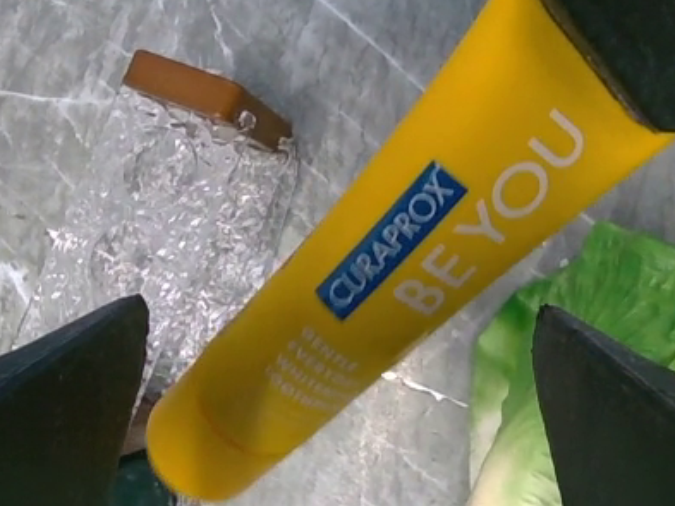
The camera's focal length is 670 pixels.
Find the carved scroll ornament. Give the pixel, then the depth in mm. carved scroll ornament not found
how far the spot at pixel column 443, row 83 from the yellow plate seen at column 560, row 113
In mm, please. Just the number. can't see any yellow plate
Looking at this photo, what's the depth of the yellow toothpaste seen at column 419, row 261? In mm, please. Just the number. 110
